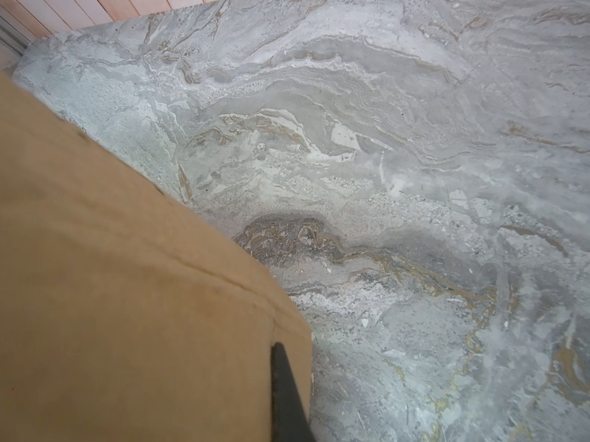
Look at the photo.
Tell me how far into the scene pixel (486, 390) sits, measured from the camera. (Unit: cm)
About 18.5 cm.

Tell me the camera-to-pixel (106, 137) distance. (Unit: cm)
About 33.1 cm.

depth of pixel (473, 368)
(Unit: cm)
About 18.9 cm.

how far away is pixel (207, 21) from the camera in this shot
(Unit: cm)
About 35.0 cm.

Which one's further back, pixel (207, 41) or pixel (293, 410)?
Pixel (207, 41).

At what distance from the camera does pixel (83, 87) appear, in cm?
About 37.7 cm.

